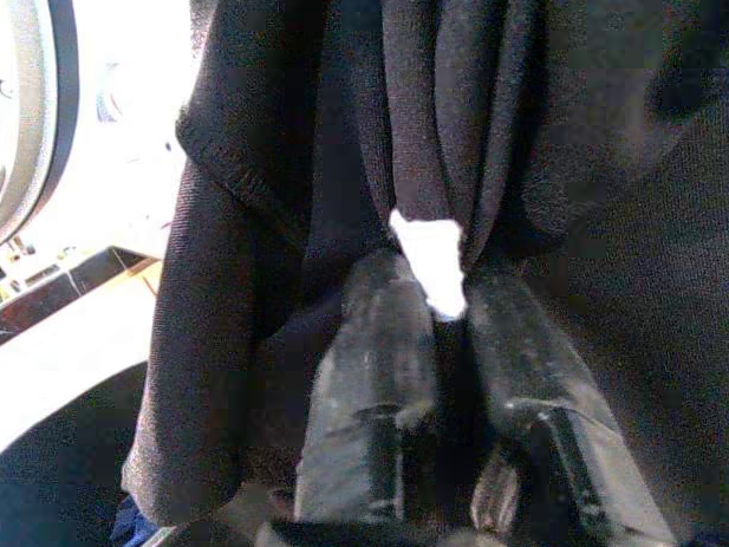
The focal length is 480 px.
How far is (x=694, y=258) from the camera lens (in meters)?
0.089

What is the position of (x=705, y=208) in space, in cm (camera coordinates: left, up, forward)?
(-6.2, 1.2, 8.7)

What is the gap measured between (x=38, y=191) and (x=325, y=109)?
0.912ft

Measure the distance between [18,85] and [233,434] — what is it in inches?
9.38

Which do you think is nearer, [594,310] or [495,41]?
[495,41]

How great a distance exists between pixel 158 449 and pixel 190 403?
12mm

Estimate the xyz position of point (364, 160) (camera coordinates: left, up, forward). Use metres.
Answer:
(0.000, 0.019, 0.080)

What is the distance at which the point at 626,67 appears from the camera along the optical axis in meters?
0.060

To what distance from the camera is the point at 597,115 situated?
0.065m

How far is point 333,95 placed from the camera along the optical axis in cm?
8.1

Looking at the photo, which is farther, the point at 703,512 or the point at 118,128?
the point at 118,128

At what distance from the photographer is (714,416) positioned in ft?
0.314

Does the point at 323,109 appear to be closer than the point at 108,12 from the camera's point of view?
Yes

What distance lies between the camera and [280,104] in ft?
0.257

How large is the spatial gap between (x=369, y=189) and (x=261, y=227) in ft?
0.070

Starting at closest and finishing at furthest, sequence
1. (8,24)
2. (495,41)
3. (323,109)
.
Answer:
(495,41)
(323,109)
(8,24)

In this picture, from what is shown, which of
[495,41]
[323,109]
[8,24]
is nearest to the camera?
[495,41]

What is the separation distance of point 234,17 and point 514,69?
0.043 m

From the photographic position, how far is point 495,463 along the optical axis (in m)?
0.062

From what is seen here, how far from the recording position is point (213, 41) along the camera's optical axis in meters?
0.072

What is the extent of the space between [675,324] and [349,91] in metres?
0.076

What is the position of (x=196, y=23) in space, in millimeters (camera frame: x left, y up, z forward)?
(26, 39, 73)

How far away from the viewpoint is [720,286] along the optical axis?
8.8 cm
